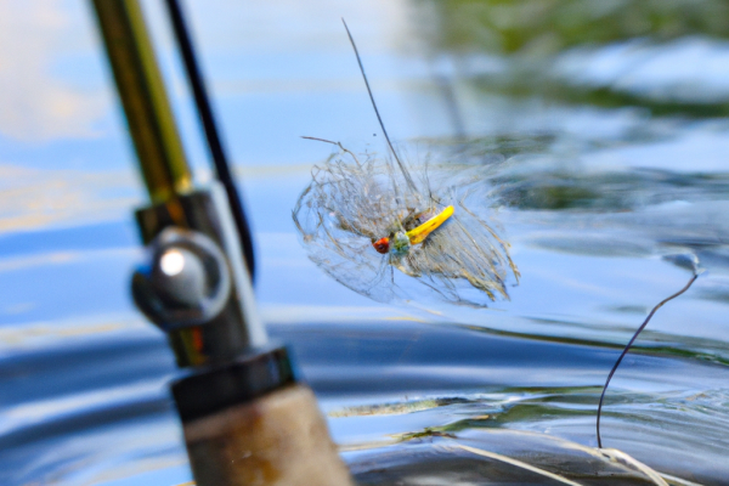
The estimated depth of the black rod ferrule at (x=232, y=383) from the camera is 186 mm.
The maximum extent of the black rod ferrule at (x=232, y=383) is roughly 24 mm.
